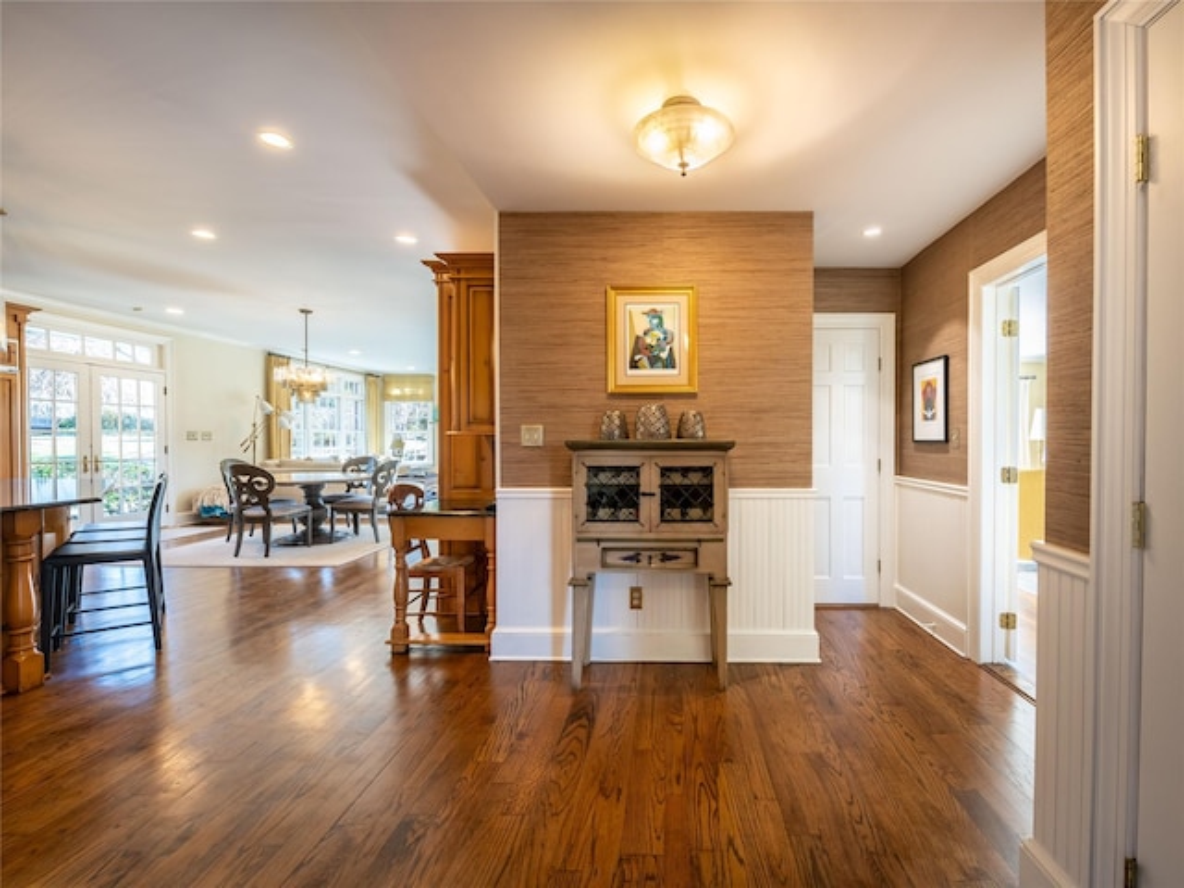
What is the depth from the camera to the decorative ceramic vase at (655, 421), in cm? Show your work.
Edge pixels: (653, 402), (653, 440)
Physical span parallel to the image plane ≈ 19.6 cm
Span in pixels = 440 - 402 = 38 px
Focal length ≈ 540 px
Depth = focal length * physical span / span in pixels = 540 * 19.6 / 38 = 278.5 cm
